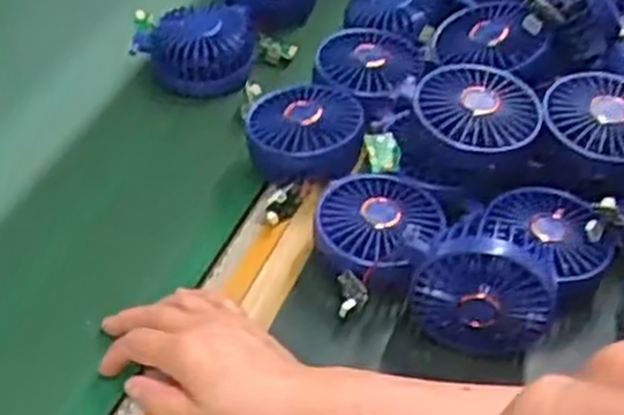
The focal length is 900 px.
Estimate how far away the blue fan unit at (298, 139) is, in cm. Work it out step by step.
Edges: (245, 133), (364, 133)
True size ≈ 8.9 cm
Size in pixels = 364 - 245 = 119 px
Depth = focal length · true size / size in pixels = 900 · 8.9 / 119 = 67.3 cm
